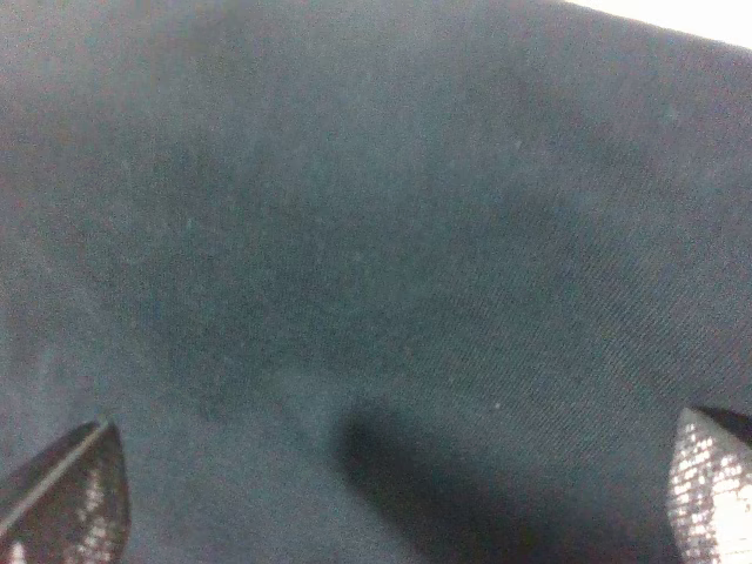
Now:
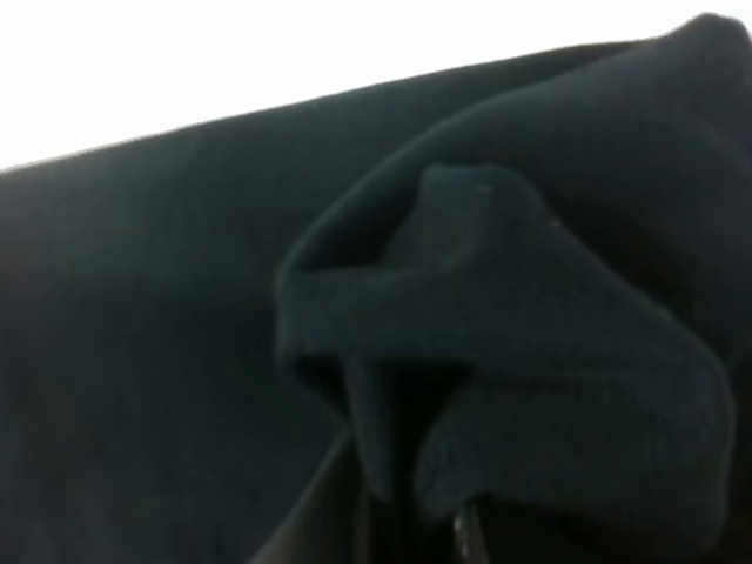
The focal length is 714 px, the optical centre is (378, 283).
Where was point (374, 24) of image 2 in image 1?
out of view
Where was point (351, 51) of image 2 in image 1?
out of view
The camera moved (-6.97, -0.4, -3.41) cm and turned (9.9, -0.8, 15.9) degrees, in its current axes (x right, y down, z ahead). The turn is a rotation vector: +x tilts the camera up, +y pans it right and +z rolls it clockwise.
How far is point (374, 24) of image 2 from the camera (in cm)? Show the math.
In image 1: out of view, so can't triangulate
Depth by eye: about 18.7 cm
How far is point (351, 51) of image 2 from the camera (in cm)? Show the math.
In image 1: out of view, so can't triangulate
Depth by eye: about 19.0 cm
